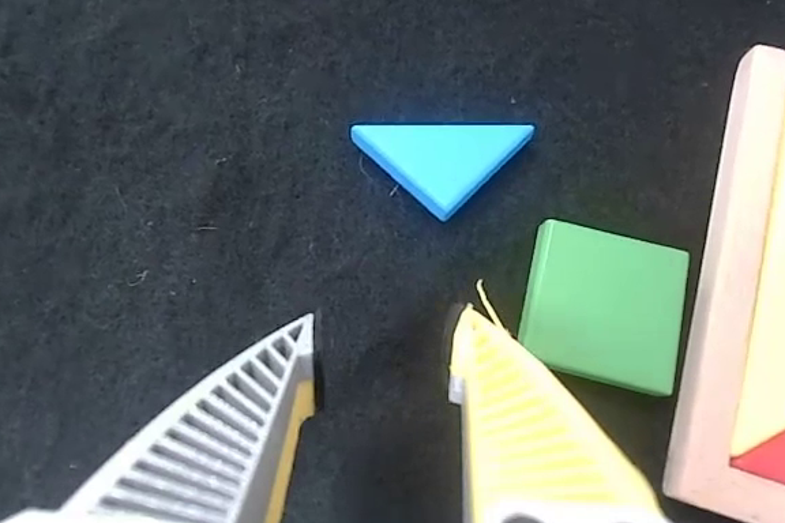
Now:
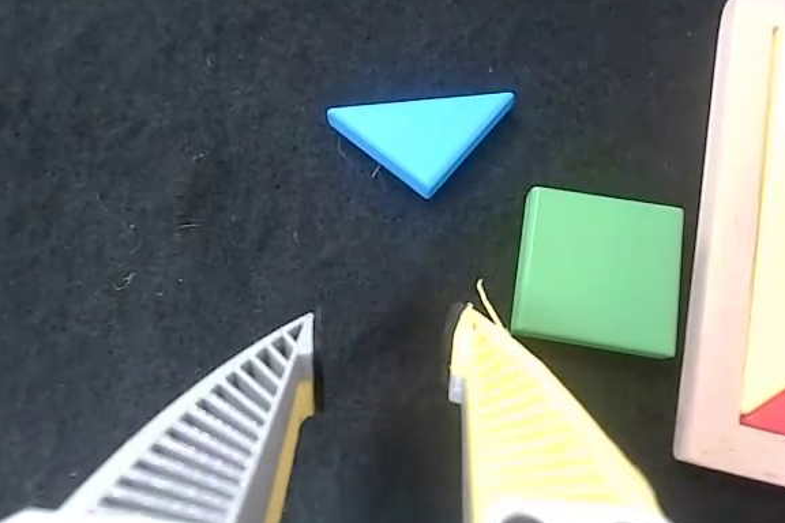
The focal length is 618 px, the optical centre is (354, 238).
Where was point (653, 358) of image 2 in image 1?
[650, 396]
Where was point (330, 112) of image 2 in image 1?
[354, 128]
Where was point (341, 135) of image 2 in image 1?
[362, 152]
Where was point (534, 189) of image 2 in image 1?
[548, 222]
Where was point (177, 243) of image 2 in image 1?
[193, 244]
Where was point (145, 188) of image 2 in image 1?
[165, 187]
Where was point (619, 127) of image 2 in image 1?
[633, 168]
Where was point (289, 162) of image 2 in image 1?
[310, 174]
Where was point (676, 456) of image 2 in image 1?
[666, 493]
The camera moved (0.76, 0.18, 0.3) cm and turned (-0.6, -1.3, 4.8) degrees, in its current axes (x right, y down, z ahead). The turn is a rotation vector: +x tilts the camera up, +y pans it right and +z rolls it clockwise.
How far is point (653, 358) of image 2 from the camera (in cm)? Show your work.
In image 1: (650, 396)
Lens distortion: small
With the camera's turn undone = (650, 396) rotated by (0.6, 1.3, -4.8) degrees = (679, 365)
Shift in x = 679 − 653 = 26 px
Pixels from centre = 679 − 354 = 325 px
Depth = (focal length × move right − pixels from centre × move ahead) ÷ shift = (618 × 0.76 − 325 × 0.3) ÷ 26 = (469.68 − 97.5) ÷ 26 = 372.18 ÷ 26 = 14.3 cm
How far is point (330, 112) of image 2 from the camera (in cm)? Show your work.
In image 1: (354, 128)
Lens distortion: small
With the camera's turn undone = (354, 128) rotated by (0.6, 1.3, -4.8) degrees = (359, 121)
Shift in x = 359 − 330 = 29 px
Pixels from centre = 359 − 354 = 5 px
Depth = (focal length × move right − pixels from centre × move ahead) ÷ shift = (618 × 0.76 − 5 × 0.3) ÷ 29 = (469.68 − 1.5) ÷ 29 = 468.18 ÷ 29 = 16.1 cm
